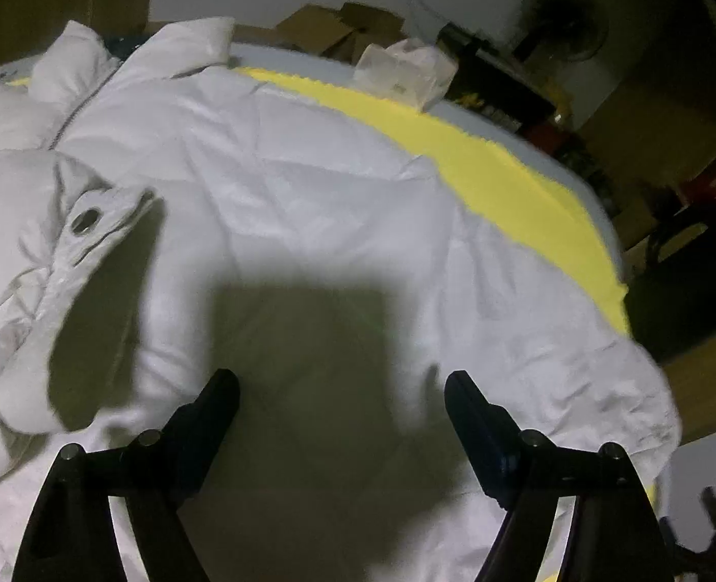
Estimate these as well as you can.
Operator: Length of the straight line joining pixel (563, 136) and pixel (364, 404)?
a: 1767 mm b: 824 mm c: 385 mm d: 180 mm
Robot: a
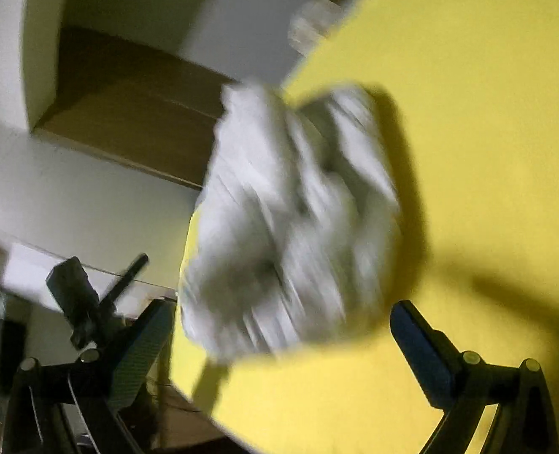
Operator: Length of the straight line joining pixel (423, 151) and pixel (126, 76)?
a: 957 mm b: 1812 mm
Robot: b
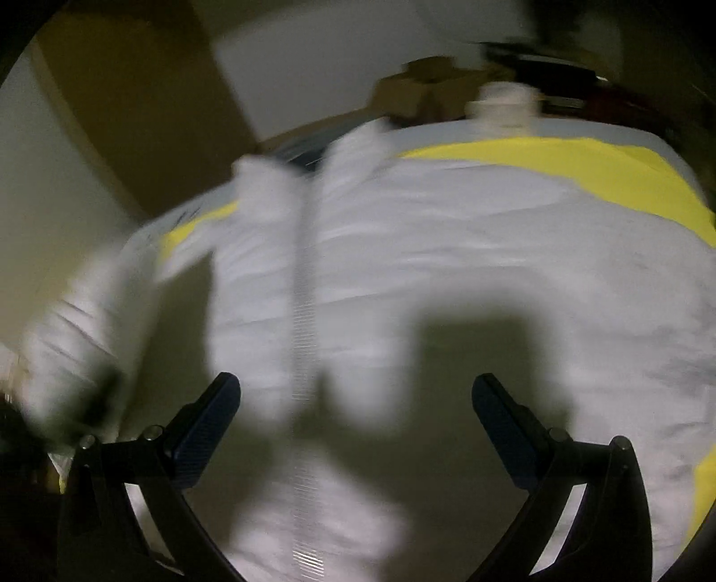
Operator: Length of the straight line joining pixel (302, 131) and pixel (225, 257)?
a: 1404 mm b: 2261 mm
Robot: a
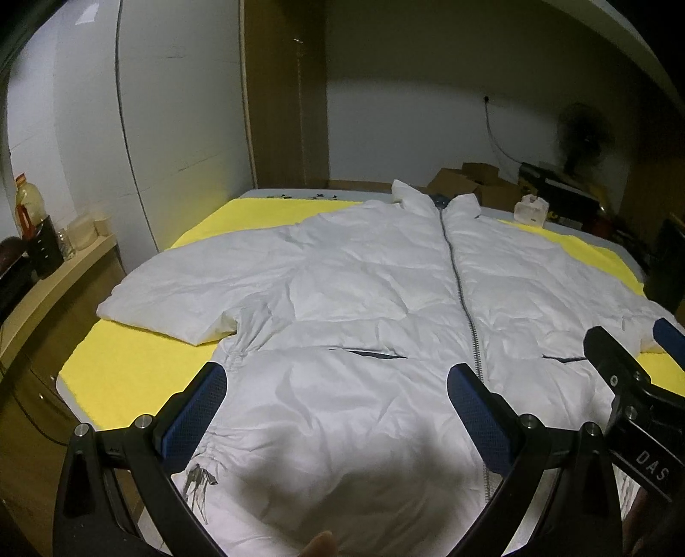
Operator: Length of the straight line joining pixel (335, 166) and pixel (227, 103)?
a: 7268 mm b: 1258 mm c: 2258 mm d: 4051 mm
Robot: b
